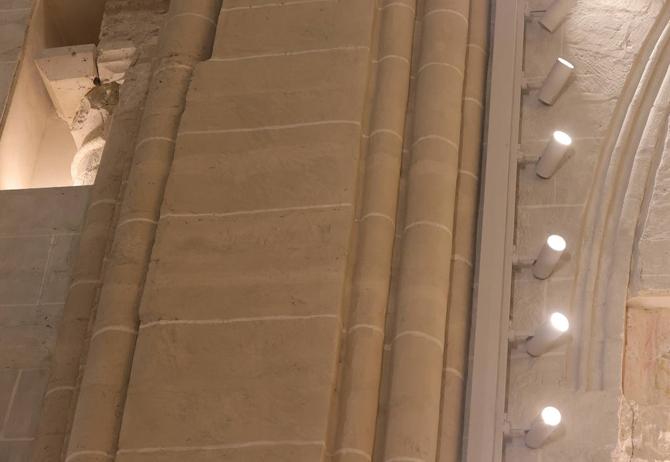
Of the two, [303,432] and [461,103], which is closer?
[303,432]

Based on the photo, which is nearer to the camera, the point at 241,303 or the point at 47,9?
the point at 241,303

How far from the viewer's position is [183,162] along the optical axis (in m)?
5.68

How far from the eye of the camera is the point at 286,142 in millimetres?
5620

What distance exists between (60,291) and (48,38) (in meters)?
1.90

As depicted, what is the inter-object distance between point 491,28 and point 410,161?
97 centimetres

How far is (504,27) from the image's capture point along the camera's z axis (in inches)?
243

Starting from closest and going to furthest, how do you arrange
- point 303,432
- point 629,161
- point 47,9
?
point 303,432, point 629,161, point 47,9

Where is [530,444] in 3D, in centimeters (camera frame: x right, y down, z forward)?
(72, 78, 499)

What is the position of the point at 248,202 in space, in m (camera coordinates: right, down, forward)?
(-0.35, -0.11, 5.49)

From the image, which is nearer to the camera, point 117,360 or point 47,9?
point 117,360

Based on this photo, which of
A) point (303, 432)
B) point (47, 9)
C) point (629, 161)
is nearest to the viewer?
point (303, 432)

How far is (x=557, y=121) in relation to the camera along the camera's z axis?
19.5ft

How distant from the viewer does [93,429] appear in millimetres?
5034

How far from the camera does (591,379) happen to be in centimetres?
513

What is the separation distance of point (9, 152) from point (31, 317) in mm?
1235

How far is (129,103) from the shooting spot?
20.9 ft

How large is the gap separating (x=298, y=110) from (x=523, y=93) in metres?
1.07

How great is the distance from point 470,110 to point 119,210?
5.11ft

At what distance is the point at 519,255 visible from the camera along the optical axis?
5537 mm

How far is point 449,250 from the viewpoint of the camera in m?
5.36

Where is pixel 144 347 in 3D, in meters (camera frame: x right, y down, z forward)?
(-0.72, 0.44, 5.19)

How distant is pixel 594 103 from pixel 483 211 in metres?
0.80
